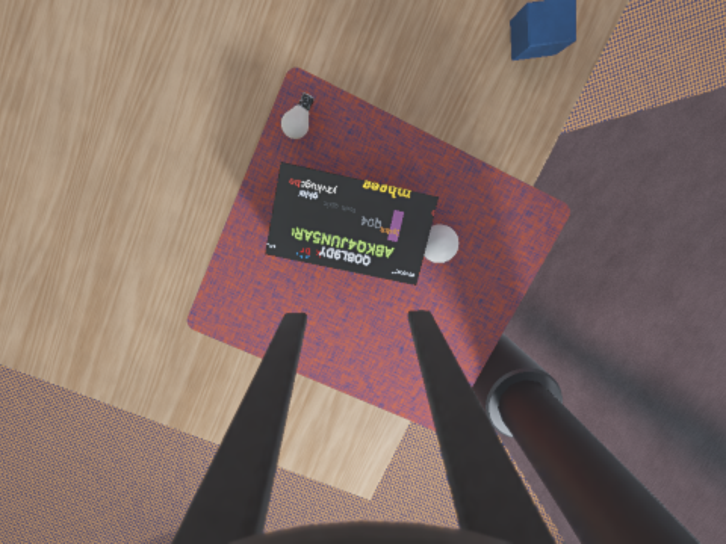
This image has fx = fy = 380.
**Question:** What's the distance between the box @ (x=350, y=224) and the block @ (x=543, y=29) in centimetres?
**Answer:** Approx. 24.9 centimeters

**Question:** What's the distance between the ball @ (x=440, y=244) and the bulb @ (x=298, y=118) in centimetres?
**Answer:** Approx. 18.5 centimeters

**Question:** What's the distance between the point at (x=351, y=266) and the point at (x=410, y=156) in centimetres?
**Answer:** Approx. 14.0 centimeters

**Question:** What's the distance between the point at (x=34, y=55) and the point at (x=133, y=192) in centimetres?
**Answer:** Approx. 15.6 centimeters

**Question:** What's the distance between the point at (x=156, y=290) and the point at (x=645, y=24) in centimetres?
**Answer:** Approx. 162.5 centimeters

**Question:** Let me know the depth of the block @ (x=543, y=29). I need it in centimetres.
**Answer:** Approx. 35.0 centimeters

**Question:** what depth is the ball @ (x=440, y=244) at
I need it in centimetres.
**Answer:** Approx. 38.4 centimeters

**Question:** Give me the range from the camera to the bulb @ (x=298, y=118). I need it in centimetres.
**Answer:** Approx. 36.8 centimeters

